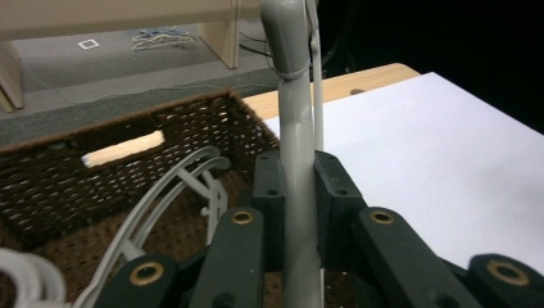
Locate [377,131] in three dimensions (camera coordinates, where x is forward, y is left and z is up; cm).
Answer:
(50.8, -19.7, 4.0)

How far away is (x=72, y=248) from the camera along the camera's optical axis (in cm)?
29.3

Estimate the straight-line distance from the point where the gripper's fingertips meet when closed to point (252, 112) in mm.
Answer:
198

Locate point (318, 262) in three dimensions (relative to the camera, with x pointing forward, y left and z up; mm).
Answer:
(89, -15, -35)

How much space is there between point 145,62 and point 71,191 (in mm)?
1700

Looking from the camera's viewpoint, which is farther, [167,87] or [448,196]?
[167,87]

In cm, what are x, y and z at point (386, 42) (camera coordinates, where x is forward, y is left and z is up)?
(133.9, -56.4, 53.5)

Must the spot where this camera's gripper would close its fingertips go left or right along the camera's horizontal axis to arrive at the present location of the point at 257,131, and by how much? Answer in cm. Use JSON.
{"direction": "left", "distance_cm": 2.5}

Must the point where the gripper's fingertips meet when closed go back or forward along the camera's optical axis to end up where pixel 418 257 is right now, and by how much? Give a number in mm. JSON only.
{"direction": "back", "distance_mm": 55}

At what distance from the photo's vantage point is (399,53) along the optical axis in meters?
1.293

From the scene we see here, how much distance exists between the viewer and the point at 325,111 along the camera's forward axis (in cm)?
53.1

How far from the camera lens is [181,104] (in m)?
0.305

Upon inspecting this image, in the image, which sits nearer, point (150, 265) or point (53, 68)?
point (150, 265)

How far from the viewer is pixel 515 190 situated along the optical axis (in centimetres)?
44.7

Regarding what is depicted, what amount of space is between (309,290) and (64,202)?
0.308 meters

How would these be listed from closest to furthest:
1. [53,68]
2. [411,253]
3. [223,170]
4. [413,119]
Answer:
[411,253] → [223,170] → [413,119] → [53,68]

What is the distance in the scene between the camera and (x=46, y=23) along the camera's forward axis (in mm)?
1181

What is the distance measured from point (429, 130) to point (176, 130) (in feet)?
1.525

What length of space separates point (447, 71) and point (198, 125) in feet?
3.823

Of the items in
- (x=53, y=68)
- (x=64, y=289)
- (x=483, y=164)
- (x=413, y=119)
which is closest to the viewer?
(x=64, y=289)

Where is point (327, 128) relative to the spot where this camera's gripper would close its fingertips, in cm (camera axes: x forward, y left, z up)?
(38.0, -9.1, 5.0)

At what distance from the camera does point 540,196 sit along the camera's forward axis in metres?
0.445

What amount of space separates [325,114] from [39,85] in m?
1.667

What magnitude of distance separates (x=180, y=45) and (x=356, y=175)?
1898mm

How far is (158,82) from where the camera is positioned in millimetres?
1627

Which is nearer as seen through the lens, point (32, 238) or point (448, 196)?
point (32, 238)

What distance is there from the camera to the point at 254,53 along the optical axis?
2.025 m
